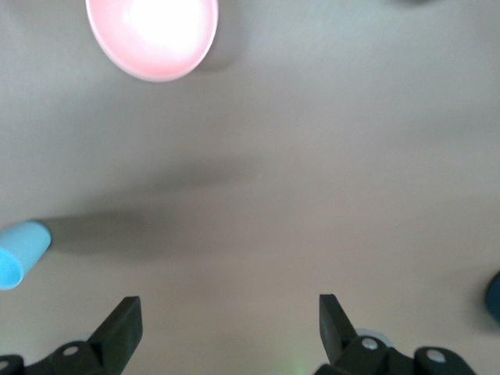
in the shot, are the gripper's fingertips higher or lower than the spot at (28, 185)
The gripper's fingertips are lower in the shot.
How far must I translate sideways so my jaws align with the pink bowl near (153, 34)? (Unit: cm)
Probably 10.5 cm left.
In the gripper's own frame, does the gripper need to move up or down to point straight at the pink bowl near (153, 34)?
The gripper should go up.
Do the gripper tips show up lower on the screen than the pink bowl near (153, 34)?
Yes.
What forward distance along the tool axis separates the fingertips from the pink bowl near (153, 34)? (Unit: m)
Close to 0.223 m.
